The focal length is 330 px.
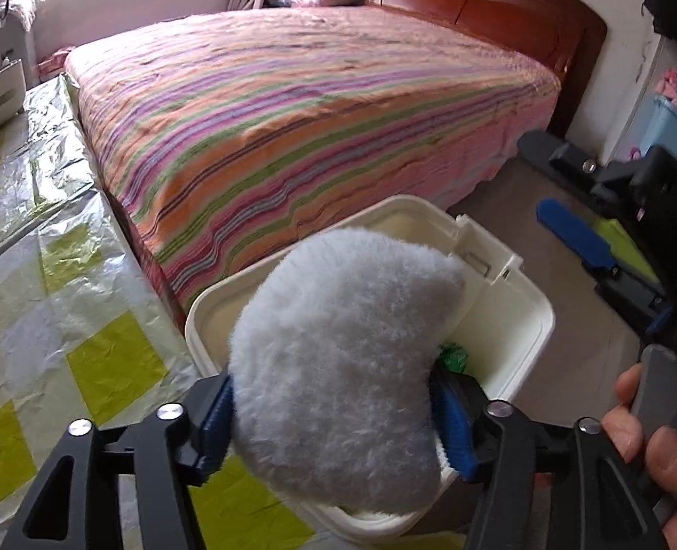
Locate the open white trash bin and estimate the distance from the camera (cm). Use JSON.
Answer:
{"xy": [515, 311], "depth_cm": 22.9}

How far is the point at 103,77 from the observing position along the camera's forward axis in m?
0.463

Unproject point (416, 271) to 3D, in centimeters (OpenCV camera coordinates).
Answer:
(2.5, -0.1, 10.4)

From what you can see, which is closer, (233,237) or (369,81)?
(233,237)

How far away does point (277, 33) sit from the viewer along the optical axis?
68.2 cm

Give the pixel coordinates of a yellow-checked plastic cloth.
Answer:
(15, 285)

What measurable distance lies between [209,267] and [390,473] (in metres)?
0.256

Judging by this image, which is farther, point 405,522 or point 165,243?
point 165,243

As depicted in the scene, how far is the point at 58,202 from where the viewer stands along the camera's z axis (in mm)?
220

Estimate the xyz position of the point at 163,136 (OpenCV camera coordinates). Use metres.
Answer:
(-0.191, -0.150, 0.297)

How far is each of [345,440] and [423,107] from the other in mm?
533

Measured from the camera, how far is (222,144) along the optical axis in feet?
0.948

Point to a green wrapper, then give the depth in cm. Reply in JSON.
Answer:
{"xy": [453, 357], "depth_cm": 27.8}

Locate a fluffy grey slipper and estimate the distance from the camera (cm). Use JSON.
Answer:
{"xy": [335, 370], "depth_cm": 8.9}

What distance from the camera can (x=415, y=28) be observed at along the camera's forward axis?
1225 mm

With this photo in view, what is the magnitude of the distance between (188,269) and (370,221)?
16.3 cm

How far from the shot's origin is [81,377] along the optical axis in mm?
137

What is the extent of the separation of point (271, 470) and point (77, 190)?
309mm

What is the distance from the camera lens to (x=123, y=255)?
0.197 m

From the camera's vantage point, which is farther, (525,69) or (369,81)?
(525,69)

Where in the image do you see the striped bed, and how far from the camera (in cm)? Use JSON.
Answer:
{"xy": [309, 102], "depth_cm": 36.6}

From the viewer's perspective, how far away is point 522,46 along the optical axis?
4.073 feet
